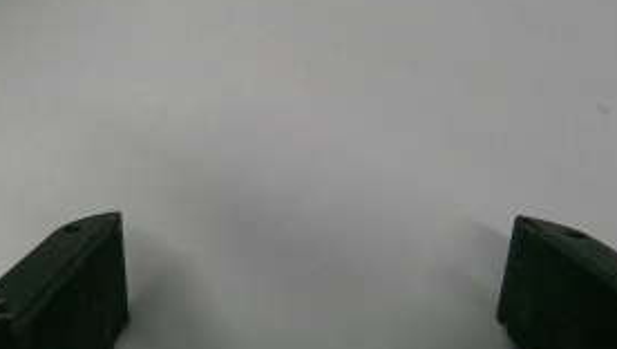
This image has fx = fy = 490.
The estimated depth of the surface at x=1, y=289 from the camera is 5.9 centimeters.
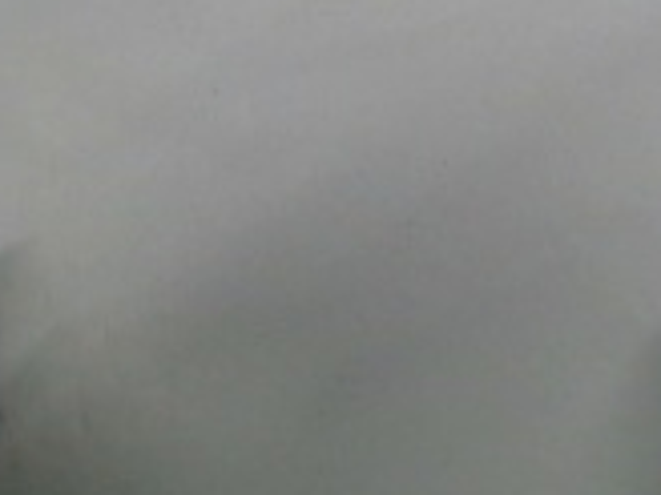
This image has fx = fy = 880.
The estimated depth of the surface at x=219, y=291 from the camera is 10.7 centimeters.
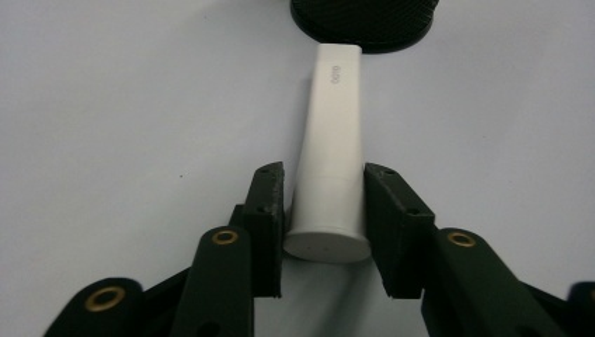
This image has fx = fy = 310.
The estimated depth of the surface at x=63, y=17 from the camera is 17.4 centimeters.
